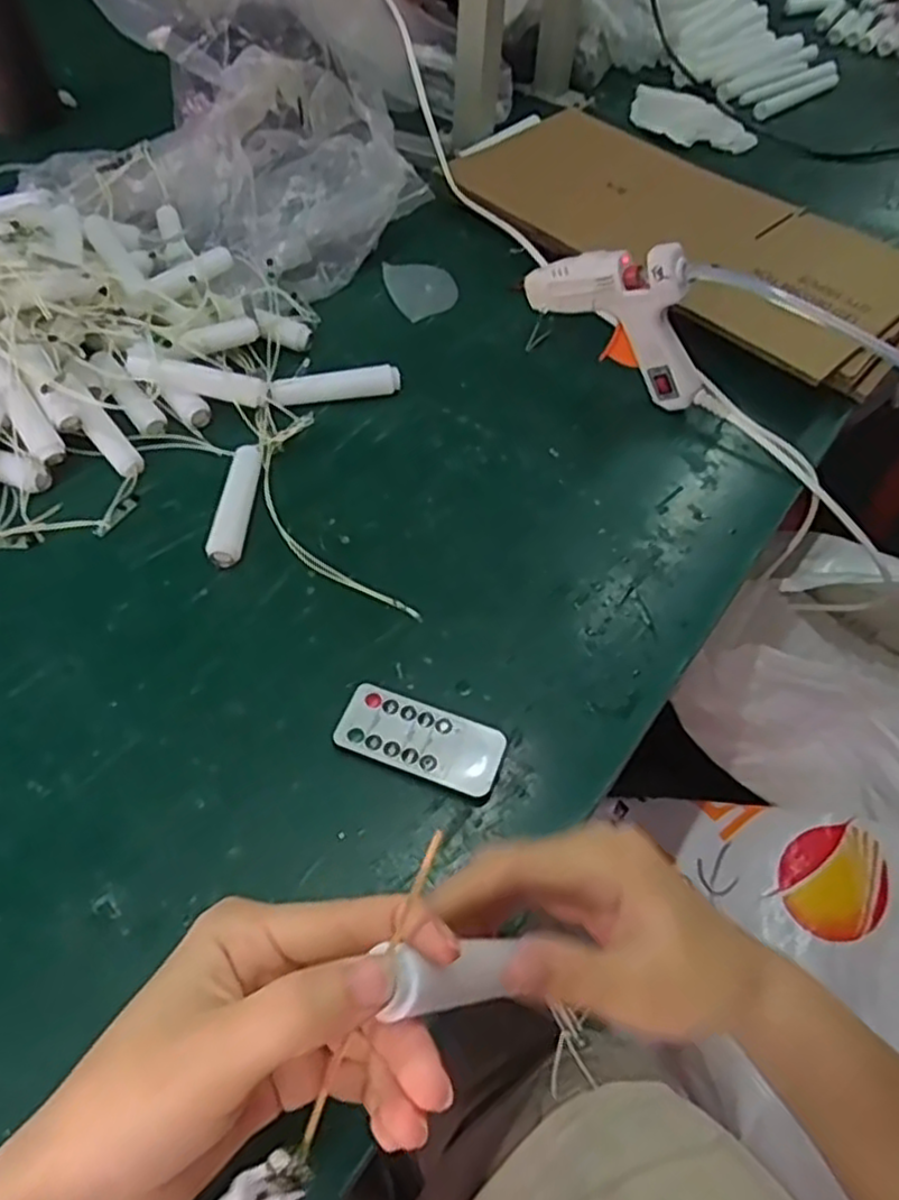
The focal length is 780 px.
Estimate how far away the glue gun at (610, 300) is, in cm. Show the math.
Edges: (524, 290), (686, 290)
Real span parallel to the image plane ≈ 11.4 cm
Span in pixels = 686 − 524 = 162 px
Depth = focal length × real span ÷ span in pixels = 780 × 11.4 ÷ 162 = 54.9 cm
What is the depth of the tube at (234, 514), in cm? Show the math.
Edges: (250, 444), (219, 568)
Real span parallel to the image plane ≈ 7.9 cm
Span in pixels = √((250 − 219)² + (568 − 444)²) = 128 px
Depth = focal length × real span ÷ span in pixels = 780 × 7.9 ÷ 128 = 48.1 cm
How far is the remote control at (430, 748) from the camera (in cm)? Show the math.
Edges: (344, 710), (499, 769)
Real span parallel to the image plane ≈ 8.5 cm
Span in pixels = √((499 − 344)² + (769 − 710)²) = 166 px
Depth = focal length × real span ÷ span in pixels = 780 × 8.5 ÷ 166 = 39.9 cm
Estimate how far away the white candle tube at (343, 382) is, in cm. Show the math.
Edges: (271, 394), (401, 378)
Real span parallel to the image plane ≈ 9.3 cm
Span in pixels = √((401 − 271)² + (394 − 378)²) = 131 px
Depth = focal length × real span ÷ span in pixels = 780 × 9.3 ÷ 131 = 55.4 cm
